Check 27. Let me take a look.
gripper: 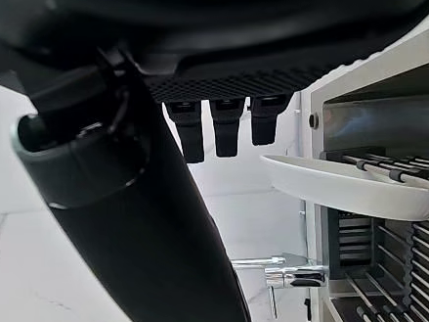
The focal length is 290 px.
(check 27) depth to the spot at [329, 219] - 44.8 centimeters
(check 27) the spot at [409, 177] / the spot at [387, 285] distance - 25.7 centimeters
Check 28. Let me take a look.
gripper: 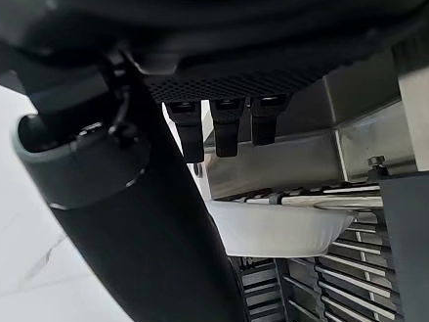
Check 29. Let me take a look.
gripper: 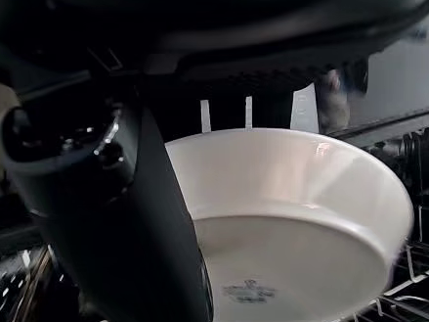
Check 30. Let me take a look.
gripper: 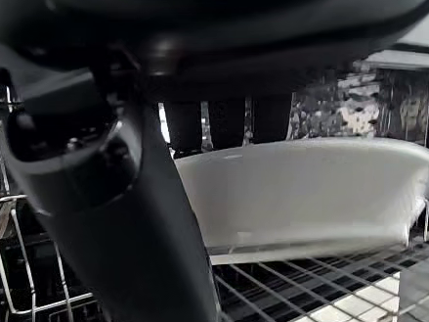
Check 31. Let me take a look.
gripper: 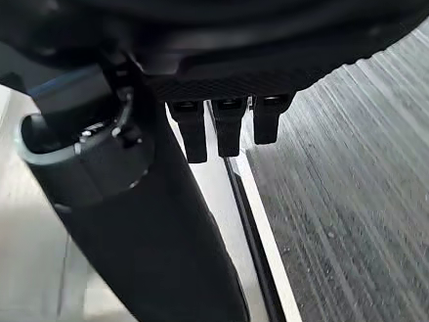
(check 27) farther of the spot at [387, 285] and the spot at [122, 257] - the spot at [387, 285]
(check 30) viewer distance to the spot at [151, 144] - 6.3 centimeters
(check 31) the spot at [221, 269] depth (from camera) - 8.8 centimeters
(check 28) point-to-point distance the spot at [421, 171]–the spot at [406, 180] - 0.5 centimeters
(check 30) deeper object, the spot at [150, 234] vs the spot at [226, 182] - the spot at [226, 182]
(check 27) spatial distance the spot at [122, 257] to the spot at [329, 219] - 43.6 centimeters
